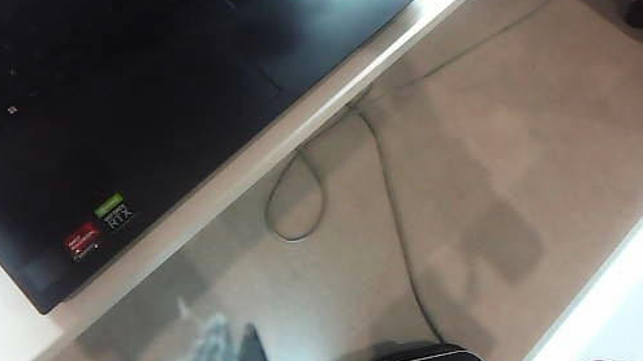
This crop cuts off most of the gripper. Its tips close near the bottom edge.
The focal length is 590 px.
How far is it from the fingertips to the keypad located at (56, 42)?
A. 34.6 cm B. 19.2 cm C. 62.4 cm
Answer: A
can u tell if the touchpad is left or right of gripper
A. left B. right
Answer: A
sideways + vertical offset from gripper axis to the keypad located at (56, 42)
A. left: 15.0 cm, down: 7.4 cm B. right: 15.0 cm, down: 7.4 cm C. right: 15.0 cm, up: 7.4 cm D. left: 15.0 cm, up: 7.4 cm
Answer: A
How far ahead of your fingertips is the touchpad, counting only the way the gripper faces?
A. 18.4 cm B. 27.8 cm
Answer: B
